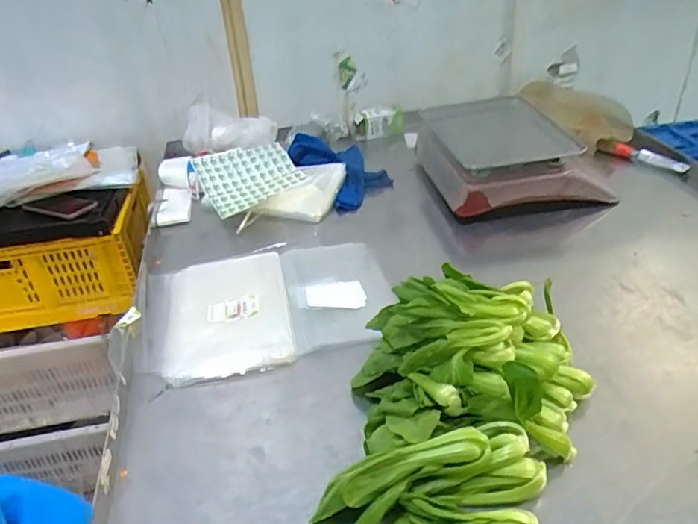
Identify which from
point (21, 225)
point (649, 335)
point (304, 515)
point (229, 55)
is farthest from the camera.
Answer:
point (229, 55)

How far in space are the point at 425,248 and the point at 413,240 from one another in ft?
0.09

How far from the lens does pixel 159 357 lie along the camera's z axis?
2.619 ft

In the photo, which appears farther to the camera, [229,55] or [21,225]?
[229,55]

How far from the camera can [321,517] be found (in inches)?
21.69

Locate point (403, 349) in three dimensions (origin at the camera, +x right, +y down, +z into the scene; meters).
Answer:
(0.065, 0.104, 0.657)

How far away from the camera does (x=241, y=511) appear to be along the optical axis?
595 mm

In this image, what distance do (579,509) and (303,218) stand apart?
70.6 centimetres

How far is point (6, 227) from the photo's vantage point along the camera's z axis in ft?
3.93

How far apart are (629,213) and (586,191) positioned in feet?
0.36

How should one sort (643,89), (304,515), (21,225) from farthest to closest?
(643,89)
(21,225)
(304,515)

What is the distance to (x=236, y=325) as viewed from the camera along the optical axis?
0.83 m

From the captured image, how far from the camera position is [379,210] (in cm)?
110.4

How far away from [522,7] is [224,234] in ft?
3.25

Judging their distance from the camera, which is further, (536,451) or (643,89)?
(643,89)

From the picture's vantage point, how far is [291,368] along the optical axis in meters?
0.77

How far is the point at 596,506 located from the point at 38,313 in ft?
4.00

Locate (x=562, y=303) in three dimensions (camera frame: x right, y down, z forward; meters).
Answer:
(0.324, 0.063, 0.838)

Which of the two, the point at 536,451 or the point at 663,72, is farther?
the point at 663,72

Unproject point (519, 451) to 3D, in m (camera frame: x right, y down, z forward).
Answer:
(0.177, 0.197, 0.575)

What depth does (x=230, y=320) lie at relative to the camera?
83.2cm

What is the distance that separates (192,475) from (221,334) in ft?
0.74

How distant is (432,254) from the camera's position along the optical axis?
1.03 meters
